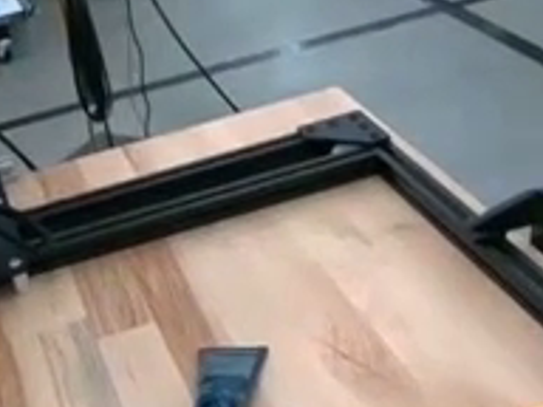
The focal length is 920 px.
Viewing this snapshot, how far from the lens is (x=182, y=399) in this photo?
580 millimetres

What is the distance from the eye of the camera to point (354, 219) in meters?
0.75

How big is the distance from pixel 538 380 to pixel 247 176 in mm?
320

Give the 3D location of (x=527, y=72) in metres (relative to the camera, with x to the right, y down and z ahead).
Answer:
(0.772, -0.391, 3.045)

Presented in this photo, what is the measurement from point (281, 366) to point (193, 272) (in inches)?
5.35

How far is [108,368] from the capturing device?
0.62m

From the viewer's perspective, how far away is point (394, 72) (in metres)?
3.15

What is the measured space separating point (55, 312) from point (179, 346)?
0.370 ft

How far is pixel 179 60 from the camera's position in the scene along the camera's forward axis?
3.43 metres

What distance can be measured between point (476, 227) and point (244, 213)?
0.19 metres

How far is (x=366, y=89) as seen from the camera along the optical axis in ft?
10.04

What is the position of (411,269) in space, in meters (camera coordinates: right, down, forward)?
(0.099, 0.050, 0.684)

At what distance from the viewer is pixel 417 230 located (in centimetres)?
72.7

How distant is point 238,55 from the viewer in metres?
3.41

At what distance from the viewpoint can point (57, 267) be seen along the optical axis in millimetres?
730

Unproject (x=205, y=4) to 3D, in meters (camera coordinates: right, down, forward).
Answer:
(-0.290, -0.812, 3.943)
